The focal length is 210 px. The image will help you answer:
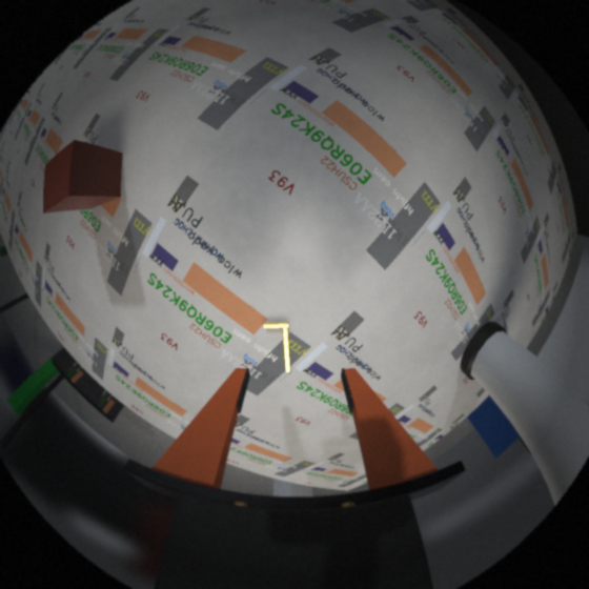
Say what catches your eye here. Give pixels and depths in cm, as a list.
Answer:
- block [95,184]: 9.7 cm
- hex key [285,340]: 18.3 cm

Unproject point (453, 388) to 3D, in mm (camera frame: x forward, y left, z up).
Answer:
(235, -248, -147)

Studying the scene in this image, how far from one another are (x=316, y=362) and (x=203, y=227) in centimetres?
16.0

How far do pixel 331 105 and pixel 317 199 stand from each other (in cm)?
8.8

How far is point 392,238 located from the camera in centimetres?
16.0

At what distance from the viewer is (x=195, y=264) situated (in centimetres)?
16.1

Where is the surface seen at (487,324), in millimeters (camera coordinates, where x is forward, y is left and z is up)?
(195, -261, -41)

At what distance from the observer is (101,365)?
200 millimetres

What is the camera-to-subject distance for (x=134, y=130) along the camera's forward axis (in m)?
0.11

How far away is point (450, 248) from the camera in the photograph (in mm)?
163

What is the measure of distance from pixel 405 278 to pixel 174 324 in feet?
0.73

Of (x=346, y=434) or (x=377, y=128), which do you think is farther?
(x=346, y=434)

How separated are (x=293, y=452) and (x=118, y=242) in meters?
0.36

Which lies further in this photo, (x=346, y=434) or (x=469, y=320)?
(x=346, y=434)

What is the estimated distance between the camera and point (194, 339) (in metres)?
0.18

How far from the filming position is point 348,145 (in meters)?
0.13

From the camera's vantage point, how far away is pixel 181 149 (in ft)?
0.42

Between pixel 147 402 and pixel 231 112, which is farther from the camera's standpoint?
pixel 147 402
